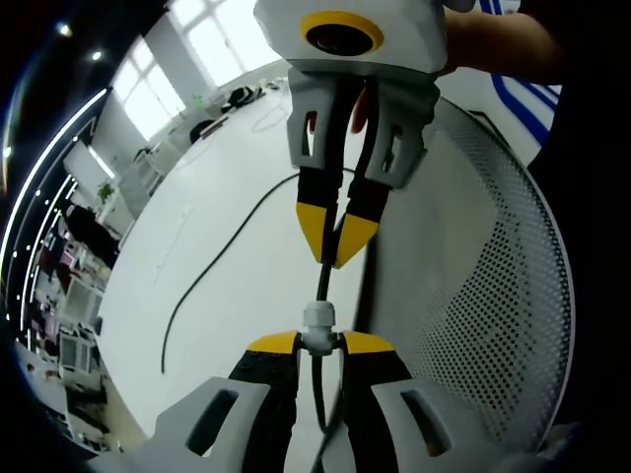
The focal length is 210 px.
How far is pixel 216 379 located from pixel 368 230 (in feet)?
0.349

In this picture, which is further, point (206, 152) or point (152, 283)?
point (206, 152)

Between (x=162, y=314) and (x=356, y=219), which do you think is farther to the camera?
(x=162, y=314)

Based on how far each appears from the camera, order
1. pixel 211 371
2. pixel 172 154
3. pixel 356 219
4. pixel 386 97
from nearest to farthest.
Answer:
pixel 386 97 < pixel 356 219 < pixel 211 371 < pixel 172 154

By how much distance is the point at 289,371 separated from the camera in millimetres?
68

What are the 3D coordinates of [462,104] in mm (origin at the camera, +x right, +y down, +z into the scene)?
(1572, -1450, 1506)

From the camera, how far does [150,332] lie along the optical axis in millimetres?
379

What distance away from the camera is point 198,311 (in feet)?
1.208

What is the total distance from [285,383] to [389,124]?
12.1 cm

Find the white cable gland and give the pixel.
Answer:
(317, 326)

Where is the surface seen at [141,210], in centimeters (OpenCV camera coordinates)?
(-124.7, -19.6, 106.9)

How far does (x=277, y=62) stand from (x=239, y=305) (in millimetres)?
2383

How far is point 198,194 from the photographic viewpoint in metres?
0.645

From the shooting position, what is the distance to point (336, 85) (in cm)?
8.9

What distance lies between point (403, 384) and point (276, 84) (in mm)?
1624

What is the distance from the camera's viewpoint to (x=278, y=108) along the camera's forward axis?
2.909ft

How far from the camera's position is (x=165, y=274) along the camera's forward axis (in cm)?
47.5

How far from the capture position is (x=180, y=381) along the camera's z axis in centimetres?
28.4
